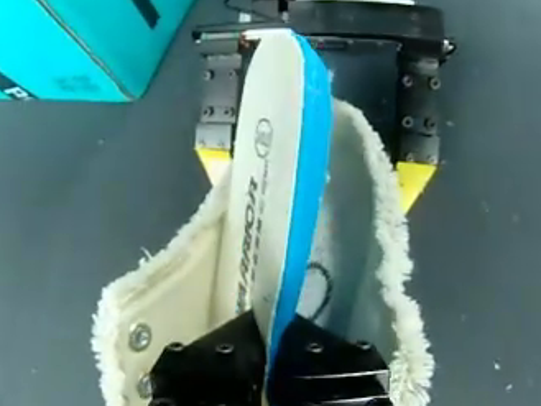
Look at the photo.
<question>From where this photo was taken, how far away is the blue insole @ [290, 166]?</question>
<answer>0.089 meters</answer>
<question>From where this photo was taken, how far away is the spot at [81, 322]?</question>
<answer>0.198 meters</answer>
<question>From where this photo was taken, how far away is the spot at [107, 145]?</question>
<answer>0.231 meters</answer>
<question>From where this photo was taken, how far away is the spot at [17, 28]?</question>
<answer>0.150 meters</answer>
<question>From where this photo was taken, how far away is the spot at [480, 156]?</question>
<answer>0.180 meters</answer>
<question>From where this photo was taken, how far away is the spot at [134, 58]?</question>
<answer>0.212 meters</answer>
